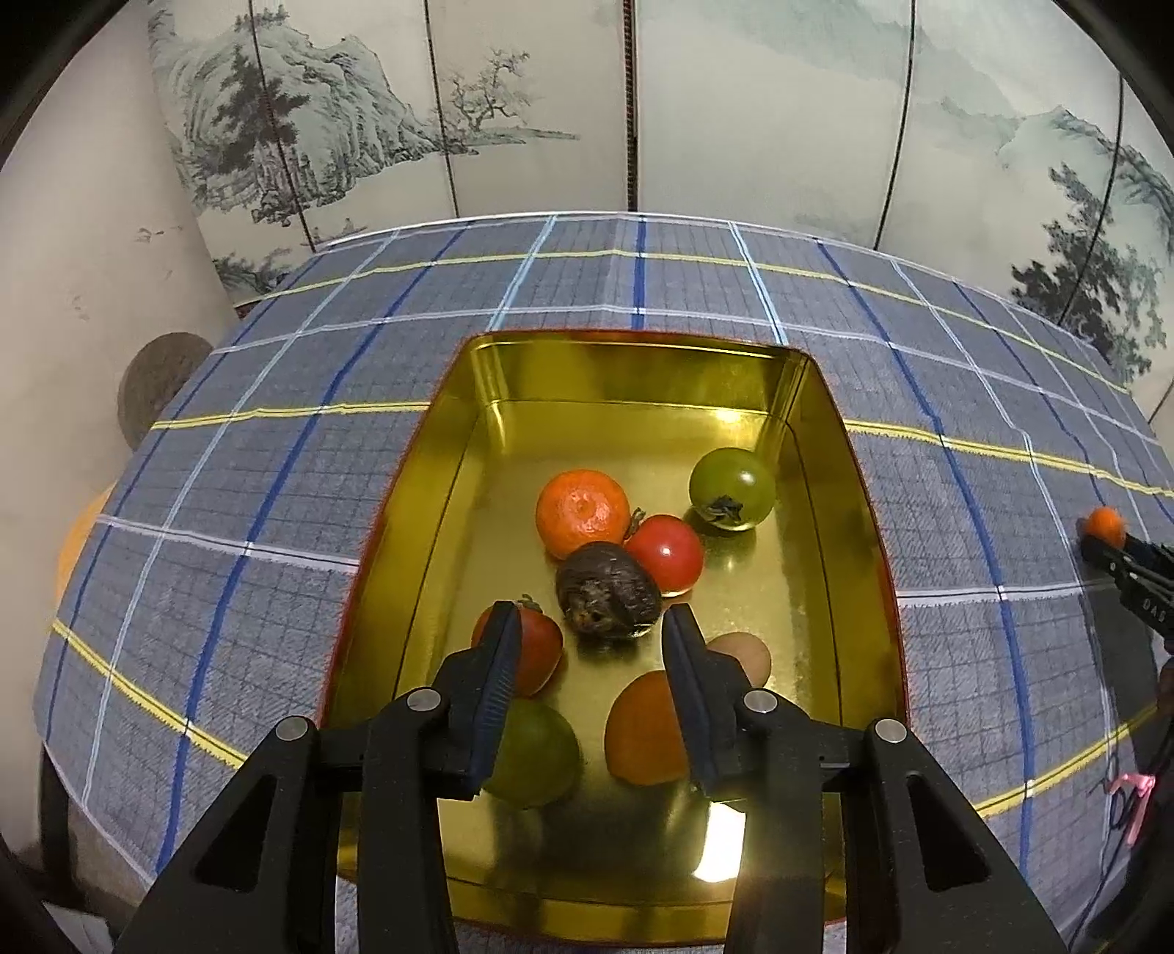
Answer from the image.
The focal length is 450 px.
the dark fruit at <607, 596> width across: 3.3 cm
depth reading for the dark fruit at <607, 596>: 14.4 cm
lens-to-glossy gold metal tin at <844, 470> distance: 16.2 cm
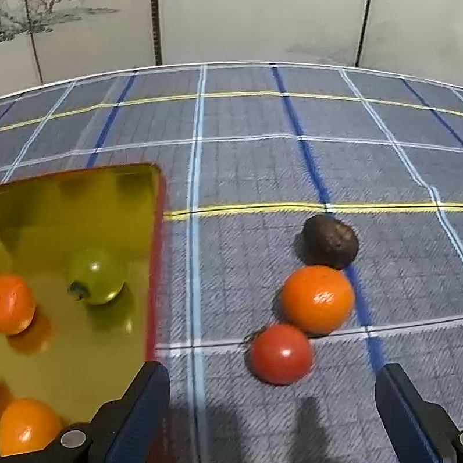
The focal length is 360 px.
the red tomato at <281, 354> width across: 3.2 cm
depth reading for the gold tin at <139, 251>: 23.6 cm
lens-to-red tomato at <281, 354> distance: 17.0 cm
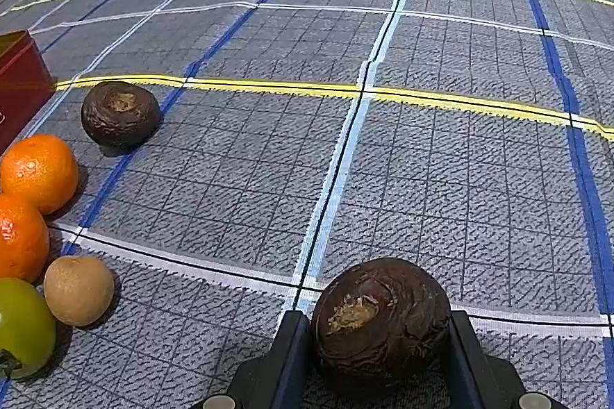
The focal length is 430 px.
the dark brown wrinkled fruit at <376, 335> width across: 3.8 cm
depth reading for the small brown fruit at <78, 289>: 11.7 cm
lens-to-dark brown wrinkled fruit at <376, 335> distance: 10.1 cm
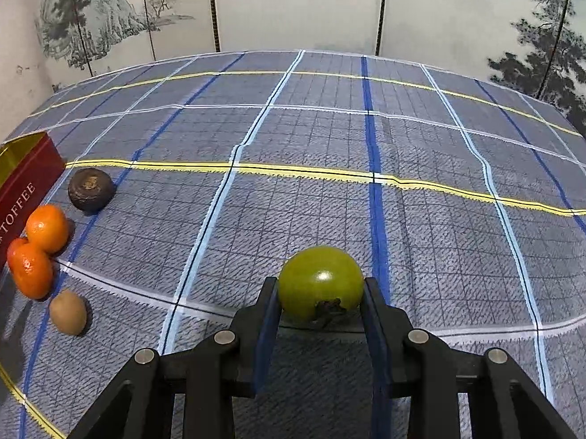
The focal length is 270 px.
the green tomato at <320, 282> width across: 3.4 cm
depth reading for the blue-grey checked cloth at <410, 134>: 23.6 cm
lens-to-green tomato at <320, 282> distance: 9.9 cm
